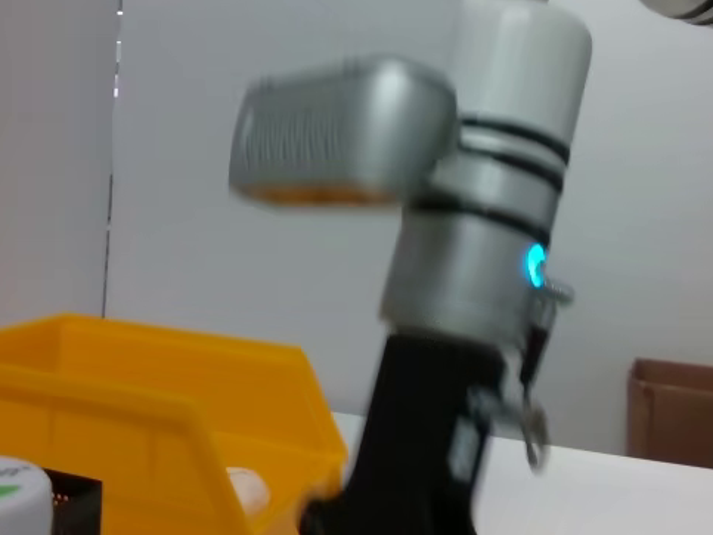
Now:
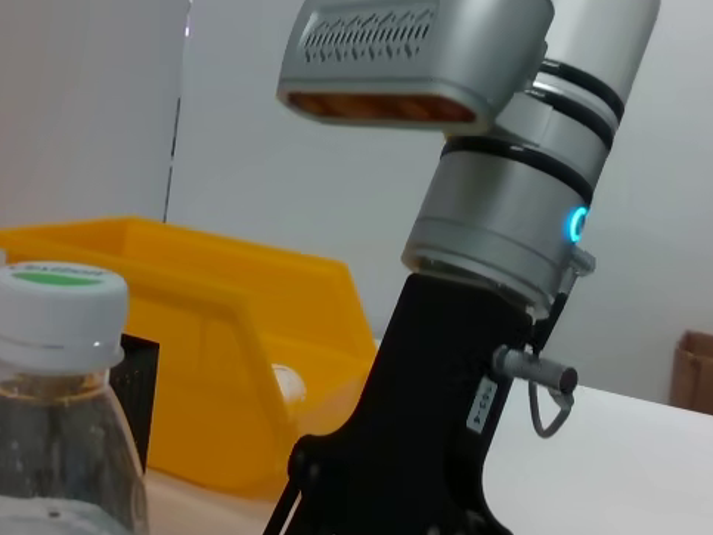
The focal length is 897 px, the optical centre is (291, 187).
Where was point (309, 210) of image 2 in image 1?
[256, 282]
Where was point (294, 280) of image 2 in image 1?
[247, 371]
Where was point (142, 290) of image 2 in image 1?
[81, 407]
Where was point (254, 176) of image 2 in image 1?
[196, 251]
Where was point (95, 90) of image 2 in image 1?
[20, 176]
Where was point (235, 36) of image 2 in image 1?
[166, 106]
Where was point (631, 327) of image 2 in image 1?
[582, 359]
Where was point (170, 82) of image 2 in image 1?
[101, 158]
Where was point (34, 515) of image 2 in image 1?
out of view
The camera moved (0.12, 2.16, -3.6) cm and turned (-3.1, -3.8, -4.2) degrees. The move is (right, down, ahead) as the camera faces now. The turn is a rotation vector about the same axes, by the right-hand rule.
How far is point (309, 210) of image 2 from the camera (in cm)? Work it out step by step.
Same point in image 1: (256, 282)
Lens distortion: small
Corrected for the turn = (256, 282) rotated by (3.1, 3.8, 4.2) degrees = (310, 233)
Parallax in y = 233 - 210 = 23 px
Pixels from centre = 233 - 187 = 46 px
Depth = (focal length * move down - pixels from centre * move ahead) / parallax = (897 * 2.16 - 46 * (-3.6)) / 23 = (1937.52 - (-165.6)) / 23 = 2103.12 / 23 = 91.4 cm
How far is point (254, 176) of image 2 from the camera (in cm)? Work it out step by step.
Same point in image 1: (196, 251)
Lens distortion: small
Corrected for the turn = (196, 251) rotated by (3.1, 3.8, 4.2) degrees = (253, 197)
Parallax in y = 197 - 176 = 21 px
Pixels from centre = 197 - 187 = 10 px
Depth = (focal length * move down - pixels from centre * move ahead) / parallax = (897 * 2.16 - 10 * (-3.6)) / 21 = (1937.52 - (-36)) / 21 = 1973.52 / 21 = 94.0 cm
